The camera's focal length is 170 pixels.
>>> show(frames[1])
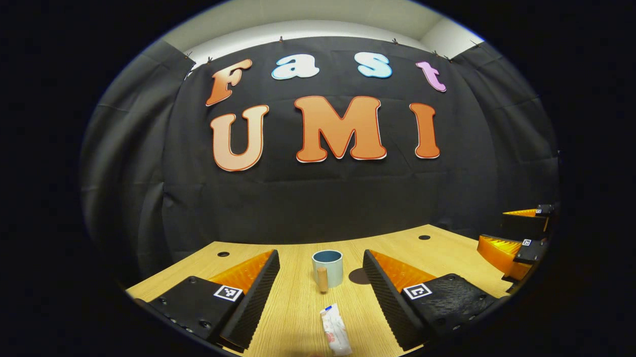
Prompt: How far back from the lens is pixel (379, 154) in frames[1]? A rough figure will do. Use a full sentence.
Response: Looking through the camera, pixel (379, 154) in frames[1] is about 26 in away.

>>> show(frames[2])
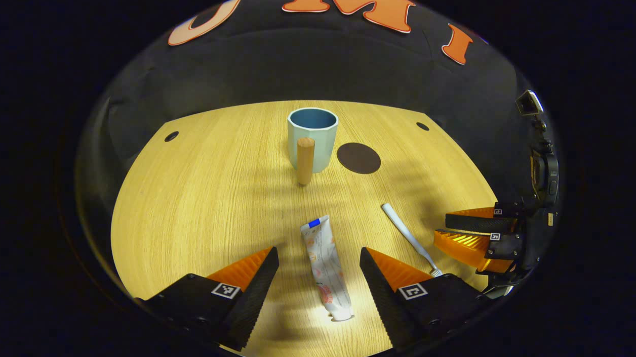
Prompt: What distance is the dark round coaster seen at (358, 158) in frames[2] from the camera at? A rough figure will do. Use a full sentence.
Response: Along the camera's viewing axis, the dark round coaster seen at (358, 158) in frames[2] is 12 in out.

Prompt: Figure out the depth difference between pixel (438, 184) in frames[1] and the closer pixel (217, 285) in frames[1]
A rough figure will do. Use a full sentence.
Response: The extra depth of pixel (438, 184) in frames[1] over pixel (217, 285) in frames[1] is 24 in.

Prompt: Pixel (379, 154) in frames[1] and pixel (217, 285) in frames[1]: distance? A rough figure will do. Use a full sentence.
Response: The distance from pixel (379, 154) in frames[1] to pixel (217, 285) in frames[1] is 28 in.

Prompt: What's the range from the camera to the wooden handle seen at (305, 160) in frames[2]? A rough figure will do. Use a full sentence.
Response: The distance between the lens and the wooden handle seen at (305, 160) in frames[2] is 8 in.

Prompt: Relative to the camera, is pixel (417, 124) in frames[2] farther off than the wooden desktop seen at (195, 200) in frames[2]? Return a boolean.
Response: True

